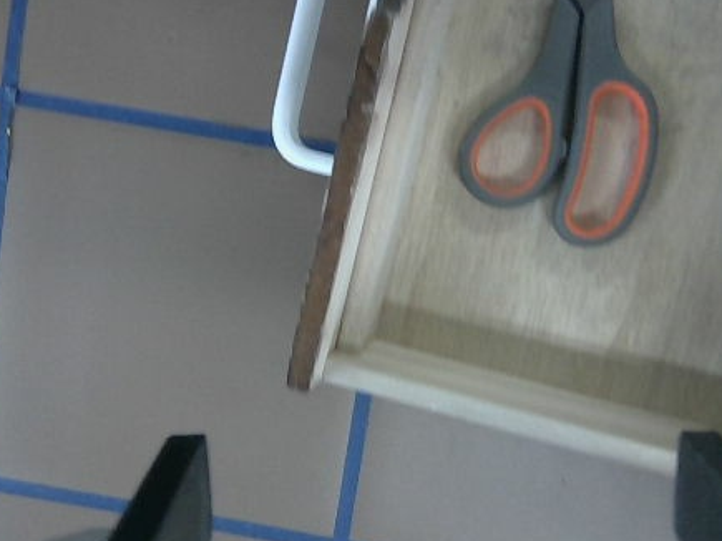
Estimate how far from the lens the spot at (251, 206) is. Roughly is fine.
0.46 meters.

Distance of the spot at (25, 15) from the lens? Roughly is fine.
0.46 meters.

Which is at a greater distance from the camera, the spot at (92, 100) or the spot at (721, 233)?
The spot at (92, 100).

